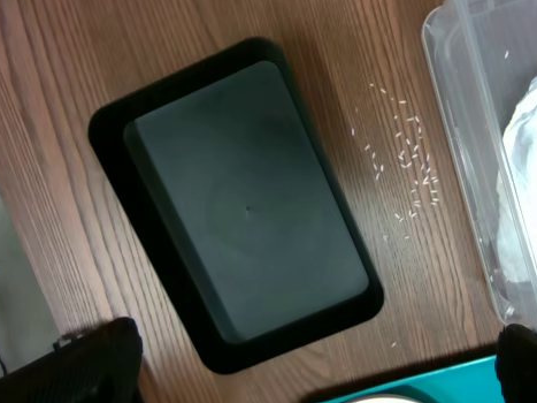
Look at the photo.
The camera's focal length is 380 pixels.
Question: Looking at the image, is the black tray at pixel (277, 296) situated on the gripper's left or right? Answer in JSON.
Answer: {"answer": "left"}

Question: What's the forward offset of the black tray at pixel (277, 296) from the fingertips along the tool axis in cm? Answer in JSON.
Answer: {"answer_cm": 23.6}

